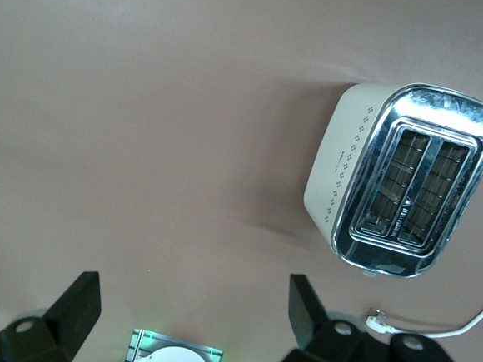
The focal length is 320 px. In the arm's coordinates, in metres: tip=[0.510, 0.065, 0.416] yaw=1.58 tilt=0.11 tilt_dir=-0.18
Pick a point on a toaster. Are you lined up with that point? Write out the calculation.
Toaster: at (395, 176)
Spot straight below the gripper: (215, 145)
Offset right in the image ≈ 0.243 m
Offset up in the image ≈ -0.020 m
Image right, in the arm's axes = (cos(yaw), sin(yaw)) = (cos(1.58), sin(1.58)) = (-0.009, 1.000)
Image up, in the arm's axes = (-sin(yaw), cos(yaw)) = (-1.000, -0.009)
Move = offset right × image right + offset up × image up = 0.243 × (-0.009, 1.000) + (-0.020) × (-1.000, -0.009) = (0.018, 0.243) m
Goal = tip + move = (0.510, 0.065) + (0.018, 0.243) = (0.528, 0.308) m
Length of the move = √(0.018² + 0.243²) = 0.244 m
Lined up (within 0.02 m)? 0.244 ≥ 0.02, so no
